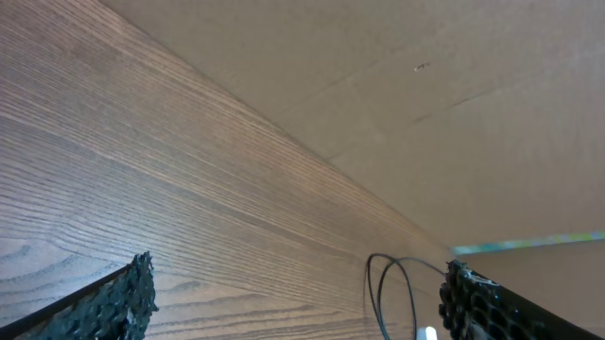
**Question:** Compare the depth of the surface at x=495, y=137 and the surface at x=156, y=263; which is closer to the camera?
[a] the surface at x=495, y=137 [b] the surface at x=156, y=263
**Answer:** [b]

**Question:** Compare the depth of the surface at x=97, y=319 and the surface at x=265, y=22; which is closer to the camera?
[a] the surface at x=97, y=319 [b] the surface at x=265, y=22
**Answer:** [a]

**Question:** Compare the depth of the surface at x=296, y=206 and the surface at x=274, y=251; which is closer to the camera?
[a] the surface at x=296, y=206 [b] the surface at x=274, y=251
**Answer:** [b]

